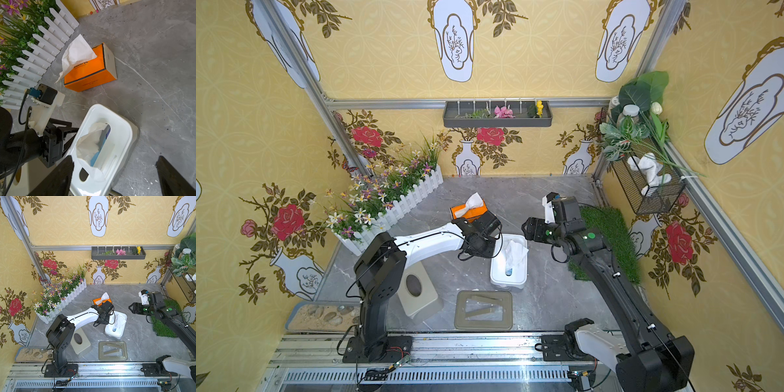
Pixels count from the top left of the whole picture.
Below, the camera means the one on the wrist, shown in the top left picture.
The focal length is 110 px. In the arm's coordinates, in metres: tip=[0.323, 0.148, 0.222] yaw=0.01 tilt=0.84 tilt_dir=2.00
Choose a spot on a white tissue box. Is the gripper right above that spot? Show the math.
White tissue box: pixel (123, 135)
Where the gripper would land: (148, 142)
Error right in the picture ≈ -0.037 m
Error up in the picture ≈ 0.017 m
Picture right, in the arm's axes = (cos(yaw), sin(yaw)) = (cos(0.01), sin(0.01)) = (1.000, 0.010)
Picture up, in the arm's axes = (-sin(yaw), cos(yaw)) = (-0.010, 1.000)
Move = error right · picture right + error up · picture up = -0.037 · (1.000, 0.010) + 0.017 · (-0.010, 1.000) = (-0.037, 0.017) m
Goal = tip + move = (0.323, 0.148) + (-0.037, 0.017) = (0.286, 0.165) m
Distance to move = √((-0.037)² + 0.017²) = 0.041 m
Lined up (within 0.02 m)? 0.041 ≥ 0.02, so no
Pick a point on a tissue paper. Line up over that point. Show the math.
Tissue paper: pixel (88, 144)
Where the gripper would land: (148, 142)
Error right in the picture ≈ -0.104 m
Error up in the picture ≈ 0.001 m
Picture right, in the arm's axes = (cos(yaw), sin(yaw)) = (cos(0.01), sin(0.01)) = (1.000, 0.010)
Picture up, in the arm's axes = (-sin(yaw), cos(yaw)) = (-0.010, 1.000)
Move = error right · picture right + error up · picture up = -0.104 · (1.000, 0.010) + 0.001 · (-0.010, 1.000) = (-0.104, 0.000) m
Goal = tip + move = (0.323, 0.148) + (-0.104, 0.000) = (0.219, 0.148) m
Distance to move = √((-0.104)² + 0.000²) = 0.104 m
Lined up to begin with (within 0.02 m)? 0.104 ≥ 0.02, so no
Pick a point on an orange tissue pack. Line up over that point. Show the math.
Orange tissue pack: pixel (88, 74)
Where the gripper would land: (148, 142)
Error right in the picture ≈ -0.140 m
Error up in the picture ≈ 0.172 m
Picture right, in the arm's axes = (cos(yaw), sin(yaw)) = (cos(0.01), sin(0.01)) = (1.000, 0.010)
Picture up, in the arm's axes = (-sin(yaw), cos(yaw)) = (-0.010, 1.000)
Move = error right · picture right + error up · picture up = -0.140 · (1.000, 0.010) + 0.172 · (-0.010, 1.000) = (-0.142, 0.171) m
Goal = tip + move = (0.323, 0.148) + (-0.142, 0.171) = (0.181, 0.319) m
Distance to move = √((-0.142)² + 0.171²) = 0.222 m
Lined up to begin with (within 0.02 m)? 0.222 ≥ 0.02, so no
